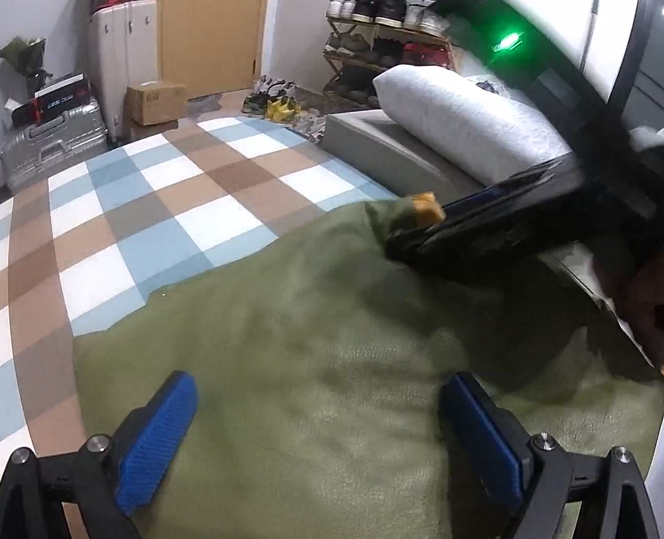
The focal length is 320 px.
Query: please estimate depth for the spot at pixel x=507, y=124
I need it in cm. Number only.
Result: 29.8
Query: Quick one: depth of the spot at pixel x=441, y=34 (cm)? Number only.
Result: 87.8
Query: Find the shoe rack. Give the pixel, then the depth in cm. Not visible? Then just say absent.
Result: x=389, y=32, 105.7 centimeters
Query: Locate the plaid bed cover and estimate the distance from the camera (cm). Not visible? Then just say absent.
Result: x=140, y=207, 31.3 centimeters
